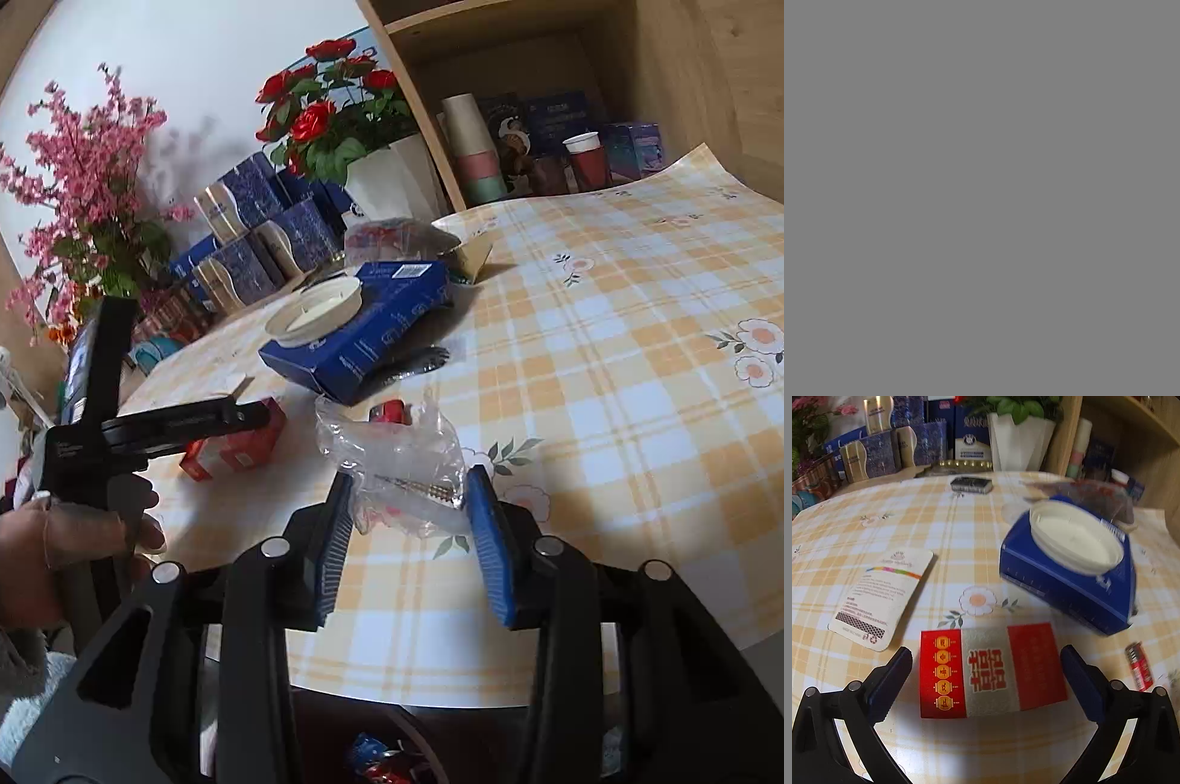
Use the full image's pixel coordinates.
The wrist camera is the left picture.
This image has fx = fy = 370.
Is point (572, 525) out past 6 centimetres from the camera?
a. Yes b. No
a
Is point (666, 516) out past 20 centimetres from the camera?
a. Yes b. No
b
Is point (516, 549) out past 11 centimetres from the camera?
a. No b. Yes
a
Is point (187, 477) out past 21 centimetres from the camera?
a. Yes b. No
a
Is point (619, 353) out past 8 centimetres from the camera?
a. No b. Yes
b
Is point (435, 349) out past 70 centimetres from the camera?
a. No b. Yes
a
